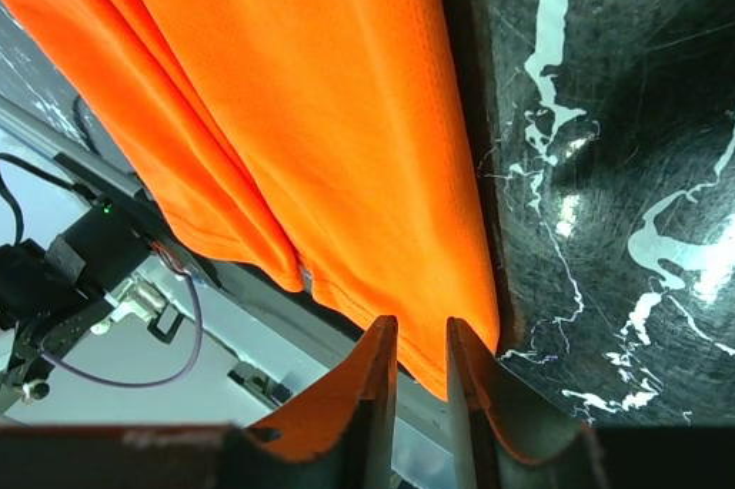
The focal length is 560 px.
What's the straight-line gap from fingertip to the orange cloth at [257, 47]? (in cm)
approx. 8.6cm
